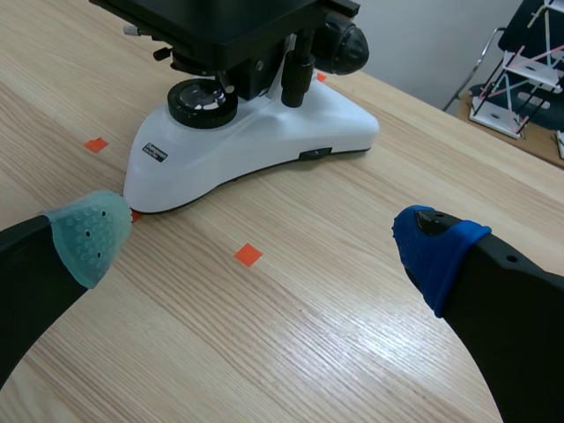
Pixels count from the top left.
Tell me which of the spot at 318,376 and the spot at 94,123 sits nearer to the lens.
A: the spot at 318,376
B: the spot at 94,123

A

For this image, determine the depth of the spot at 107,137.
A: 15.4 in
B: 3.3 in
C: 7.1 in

A

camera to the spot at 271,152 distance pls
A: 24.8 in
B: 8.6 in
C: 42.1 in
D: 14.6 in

D

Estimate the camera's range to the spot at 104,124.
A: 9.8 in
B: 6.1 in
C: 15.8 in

C

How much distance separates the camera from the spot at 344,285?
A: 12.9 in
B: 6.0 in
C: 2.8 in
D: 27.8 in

A

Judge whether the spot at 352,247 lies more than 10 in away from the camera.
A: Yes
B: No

A

